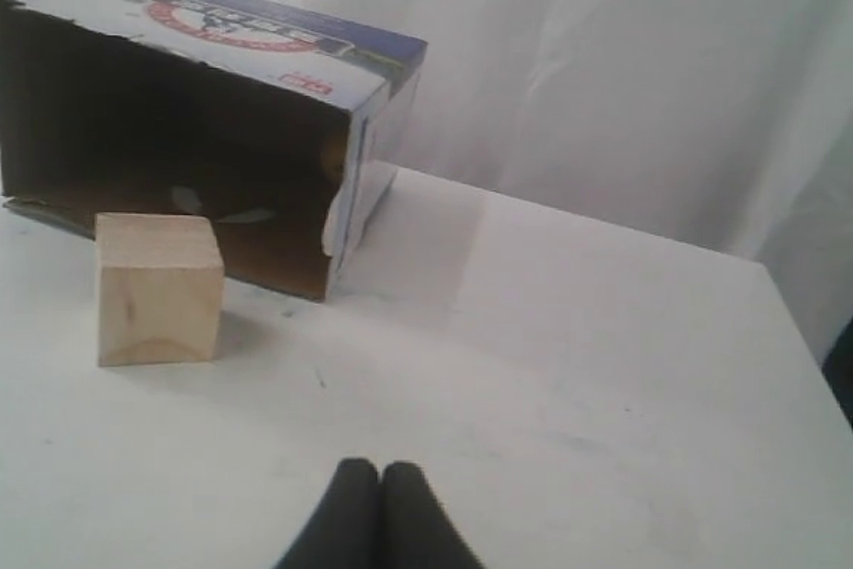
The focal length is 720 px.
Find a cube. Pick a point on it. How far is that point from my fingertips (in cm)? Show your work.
Where the fingertips would meet: pixel (376, 516), depth ≈ 12.0 cm
Cube: pixel (161, 279), depth ≈ 36.7 cm
Ahead = object depth − fingertip depth = 36.7 − 12.0 = 24.7 cm
Right of the fingertips ≈ -11.0 cm
Down from the fingertips ≈ -5.4 cm
Distance = √(ahead² + right² + down²) = √(24.7² + (-11.0)² + (-5.4)²) = 27.6 cm
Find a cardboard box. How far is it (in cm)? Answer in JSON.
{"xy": [245, 114], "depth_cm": 44.3}
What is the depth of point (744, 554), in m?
0.362
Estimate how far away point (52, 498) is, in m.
0.309
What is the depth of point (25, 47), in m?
0.448
